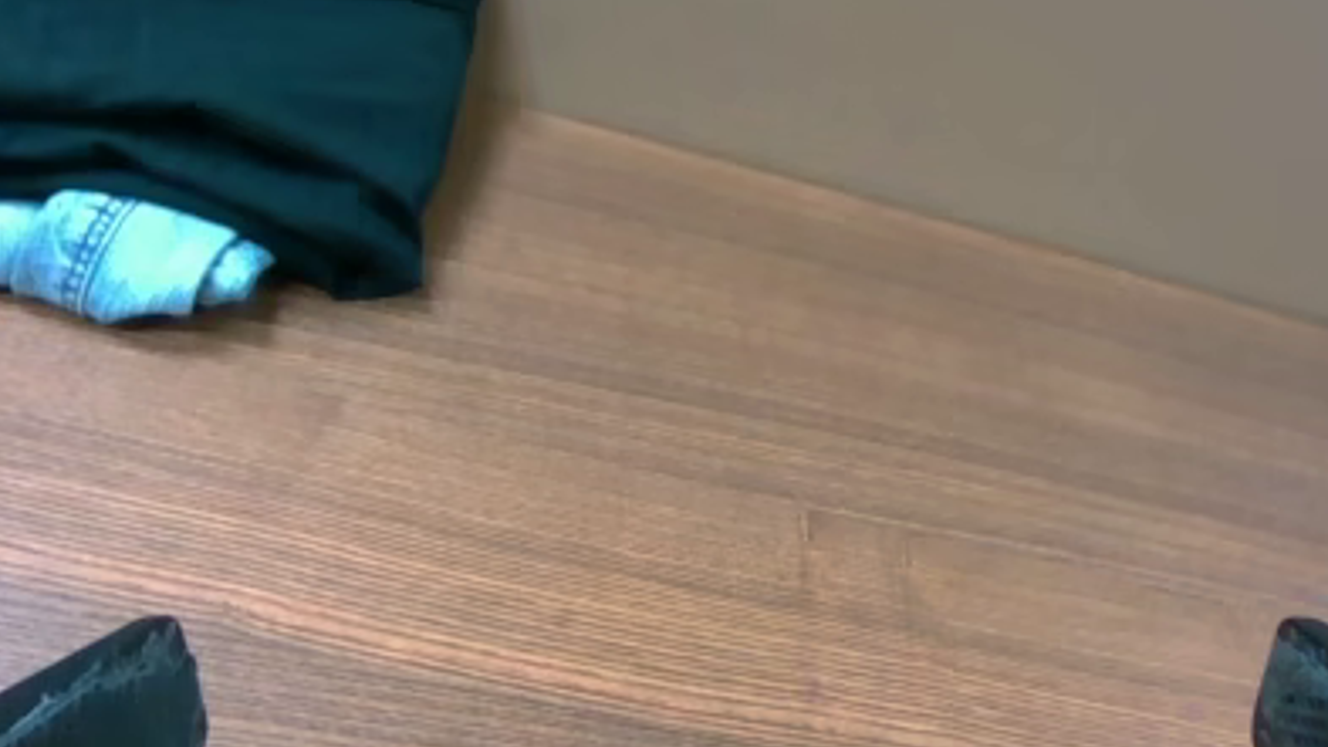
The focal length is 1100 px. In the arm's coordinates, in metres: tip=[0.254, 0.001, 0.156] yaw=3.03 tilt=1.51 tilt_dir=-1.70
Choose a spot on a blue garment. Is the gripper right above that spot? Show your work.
Blue garment: at (96, 251)
Where the gripper would land: below the image
Error right in the image ≈ -0.174 m
Error up in the image ≈ 0.246 m
Image right, in the arm's axes = (cos(yaw), sin(yaw)) = (cos(3.03), sin(3.03)) = (-0.994, 0.111)
Image up, in the arm's axes = (-sin(yaw), cos(yaw)) = (-0.111, -0.994)
Move = error right * image right + error up * image up = -0.174 * (-0.994, 0.111) + 0.246 * (-0.111, -0.994) = (0.146, -0.264) m
Target = tip + move = (0.254, 0.001) + (0.146, -0.264) = (0.400, -0.263) m
Length of the move = sqrt(0.146^2 + (-0.264)^2) = 0.302 m
Lined up (within 0.02 m)? 0.302 >= 0.02, so no
